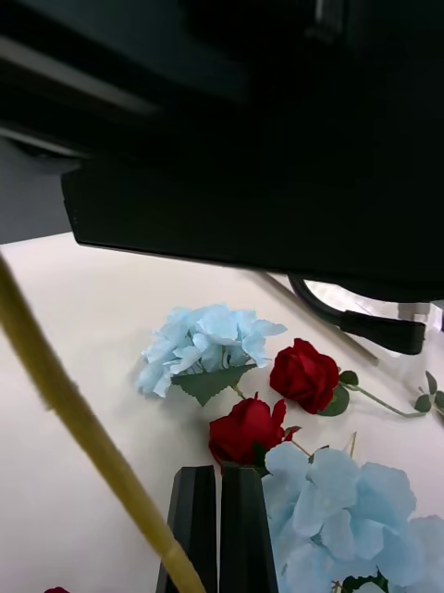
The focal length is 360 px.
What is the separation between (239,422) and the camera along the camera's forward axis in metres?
0.339

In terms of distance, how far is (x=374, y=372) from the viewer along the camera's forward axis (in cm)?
62.7

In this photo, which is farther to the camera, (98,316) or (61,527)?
(98,316)

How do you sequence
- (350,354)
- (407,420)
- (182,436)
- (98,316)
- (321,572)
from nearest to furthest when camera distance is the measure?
1. (321,572)
2. (182,436)
3. (98,316)
4. (407,420)
5. (350,354)

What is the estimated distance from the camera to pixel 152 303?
0.509 metres

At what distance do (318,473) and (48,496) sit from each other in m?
0.206

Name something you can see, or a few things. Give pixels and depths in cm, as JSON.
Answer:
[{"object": "red bloom", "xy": [245, 431], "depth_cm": 33.3}]

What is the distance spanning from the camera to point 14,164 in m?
2.115

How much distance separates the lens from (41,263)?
472 millimetres

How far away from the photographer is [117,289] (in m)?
0.499

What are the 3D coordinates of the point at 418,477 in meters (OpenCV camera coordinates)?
(0.262, 0.239, 0.474)

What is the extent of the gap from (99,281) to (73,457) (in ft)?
0.821

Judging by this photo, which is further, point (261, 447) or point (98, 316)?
point (98, 316)

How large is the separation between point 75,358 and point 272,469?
0.230 m

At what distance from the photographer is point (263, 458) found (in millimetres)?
313

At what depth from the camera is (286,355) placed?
1.565 ft

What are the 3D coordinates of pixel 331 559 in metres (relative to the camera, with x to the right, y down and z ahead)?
(0.075, 0.176, 0.240)
